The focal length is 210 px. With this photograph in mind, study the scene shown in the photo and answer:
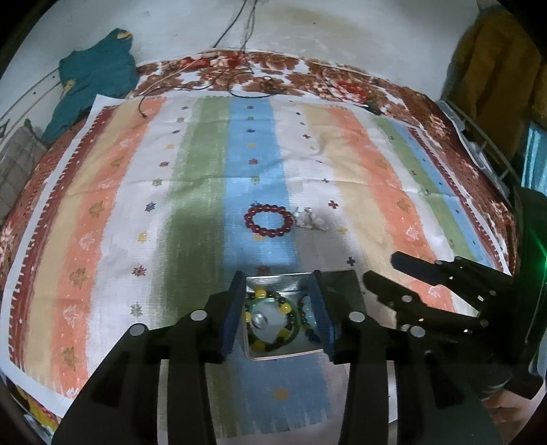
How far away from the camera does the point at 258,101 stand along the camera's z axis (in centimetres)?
57.8

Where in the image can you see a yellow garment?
[495,68]

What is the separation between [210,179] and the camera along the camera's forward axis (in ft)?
1.24

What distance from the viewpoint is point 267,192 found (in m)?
0.38

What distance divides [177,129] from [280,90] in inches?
16.47

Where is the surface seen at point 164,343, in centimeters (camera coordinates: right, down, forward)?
(-4.5, 4.7, 6.5)

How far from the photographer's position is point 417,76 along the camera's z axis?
78.1 centimetres

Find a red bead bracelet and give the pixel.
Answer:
[269, 220]

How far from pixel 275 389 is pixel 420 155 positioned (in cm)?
80.8

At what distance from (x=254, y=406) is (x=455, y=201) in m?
0.76

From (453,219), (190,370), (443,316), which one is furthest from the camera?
(453,219)

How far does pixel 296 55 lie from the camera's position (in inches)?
29.12

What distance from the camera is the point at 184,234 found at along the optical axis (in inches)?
11.99

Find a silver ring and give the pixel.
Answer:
(258, 320)

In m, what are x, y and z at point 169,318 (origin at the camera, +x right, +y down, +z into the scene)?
(-0.142, 0.122, 0.231)

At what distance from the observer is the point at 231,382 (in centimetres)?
20.0

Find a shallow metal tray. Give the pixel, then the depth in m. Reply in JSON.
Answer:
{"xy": [336, 279], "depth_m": 0.263}

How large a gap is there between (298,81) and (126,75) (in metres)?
0.71

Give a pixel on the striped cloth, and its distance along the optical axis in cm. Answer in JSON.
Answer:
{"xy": [376, 191], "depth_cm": 43.3}

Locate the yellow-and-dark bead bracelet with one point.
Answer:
(273,344)

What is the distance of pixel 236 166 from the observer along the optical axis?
40.6cm

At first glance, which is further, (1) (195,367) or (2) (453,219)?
(2) (453,219)

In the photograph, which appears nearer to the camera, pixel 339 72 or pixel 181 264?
pixel 181 264
